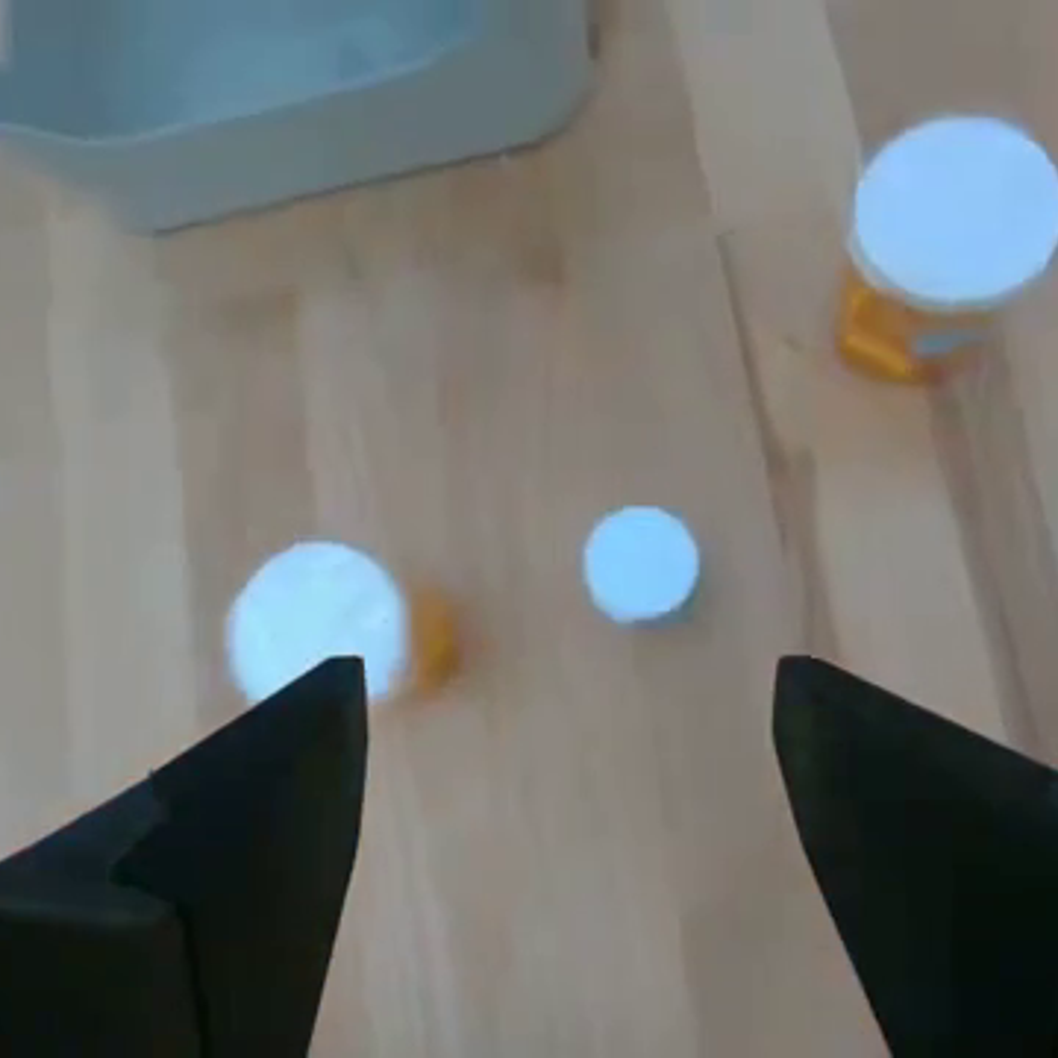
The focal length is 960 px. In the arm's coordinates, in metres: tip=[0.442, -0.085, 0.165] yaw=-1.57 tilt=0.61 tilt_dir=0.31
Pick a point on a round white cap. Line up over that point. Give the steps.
Round white cap: pixel (962, 201)
Spot straight below the gripper: (652, 737)
Gap right in the picture ~ 0.077 m
Gap up in the picture ~ 0.115 m
Picture right, in the arm's axes = (cos(yaw), sin(yaw)) = (cos(-1.57), sin(-1.57)) = (0.001, -1.000)
Picture up, in the arm's axes = (-sin(yaw), cos(yaw)) = (1.000, 0.001)
Move = gap right * picture right + gap up * picture up = 0.077 * (0.001, -1.000) + 0.115 * (1.000, 0.001) = (0.115, -0.077) m
Target = tip + move = (0.442, -0.085) + (0.115, -0.077) = (0.557, -0.162) m
Distance to move = sqrt(0.115**2 + (-0.077)**2) = 0.138 m
Lined up before moving (within 0.02 m)? 0.138 >= 0.02, so no
